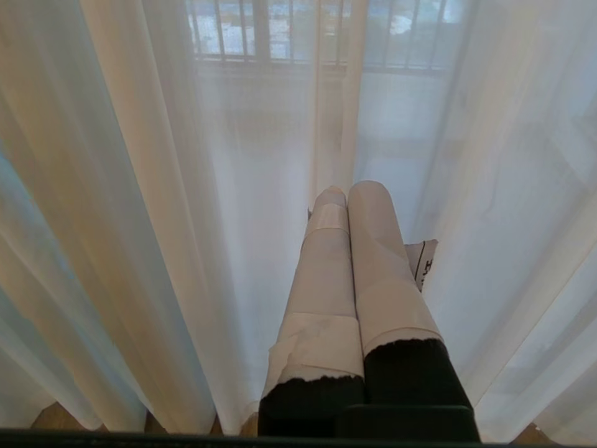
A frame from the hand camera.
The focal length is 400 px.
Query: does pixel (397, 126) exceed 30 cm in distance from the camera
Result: yes
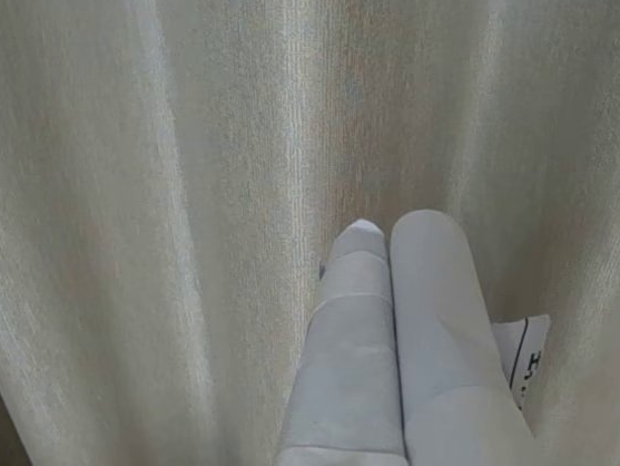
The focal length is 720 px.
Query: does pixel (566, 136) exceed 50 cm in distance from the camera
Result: no
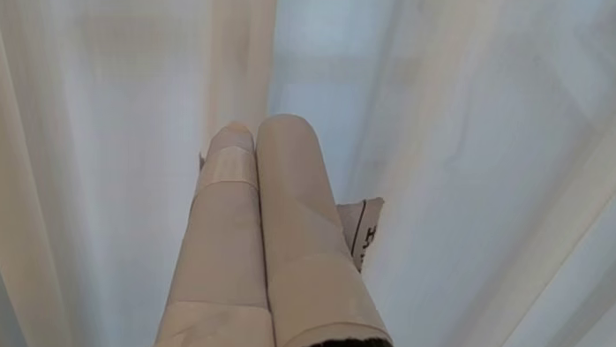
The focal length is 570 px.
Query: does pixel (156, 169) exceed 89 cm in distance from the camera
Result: no
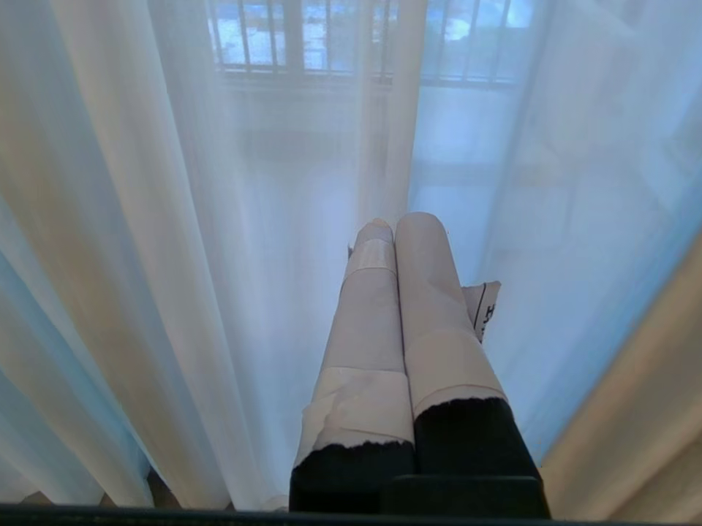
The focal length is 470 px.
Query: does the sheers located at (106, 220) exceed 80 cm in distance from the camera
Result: no
